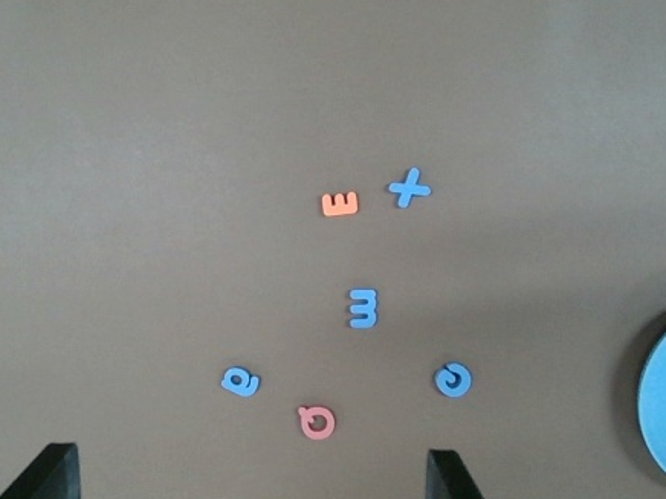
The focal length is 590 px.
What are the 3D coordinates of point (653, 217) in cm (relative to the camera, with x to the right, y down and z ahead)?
(30.4, -3.1, 58.5)

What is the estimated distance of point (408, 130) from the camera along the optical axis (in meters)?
0.564

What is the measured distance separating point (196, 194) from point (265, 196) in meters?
0.065

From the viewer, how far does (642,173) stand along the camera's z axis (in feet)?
1.907

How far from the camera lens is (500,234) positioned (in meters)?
0.577

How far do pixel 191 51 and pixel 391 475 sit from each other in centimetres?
45.4

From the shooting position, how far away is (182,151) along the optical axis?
1.813 feet

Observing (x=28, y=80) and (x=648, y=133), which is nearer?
(x=28, y=80)

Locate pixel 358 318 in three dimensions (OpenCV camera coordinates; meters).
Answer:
(0.023, 0.066, 0.573)

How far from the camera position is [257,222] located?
0.562 metres

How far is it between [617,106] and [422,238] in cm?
22.1

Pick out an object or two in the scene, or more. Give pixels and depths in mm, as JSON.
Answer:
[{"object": "blue letters", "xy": [362, 307], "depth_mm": 568}, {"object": "pink-red letter", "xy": [316, 421], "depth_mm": 577}]

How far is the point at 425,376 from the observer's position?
22.97 inches

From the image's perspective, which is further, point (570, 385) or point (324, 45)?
point (570, 385)

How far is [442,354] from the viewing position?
583 mm

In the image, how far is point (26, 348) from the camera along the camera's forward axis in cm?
55.8

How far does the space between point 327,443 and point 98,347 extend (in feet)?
0.800

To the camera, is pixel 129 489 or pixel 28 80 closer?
pixel 28 80
